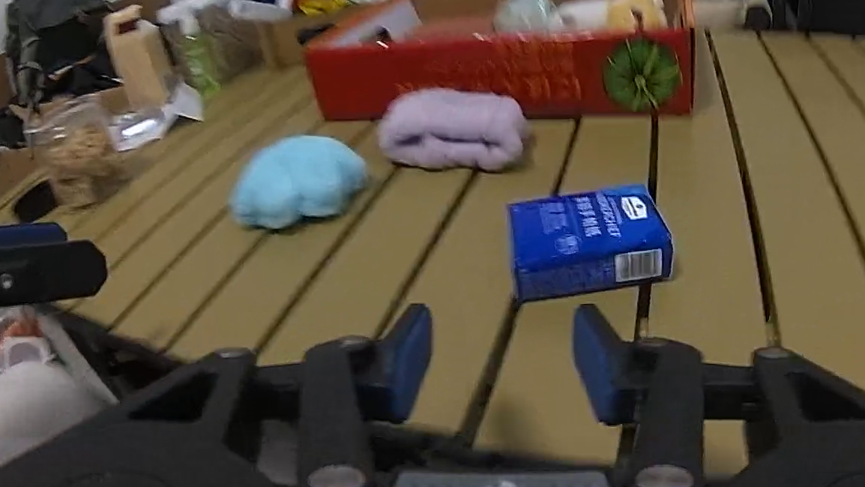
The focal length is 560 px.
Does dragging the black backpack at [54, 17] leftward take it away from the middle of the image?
yes
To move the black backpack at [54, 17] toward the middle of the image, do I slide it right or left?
right
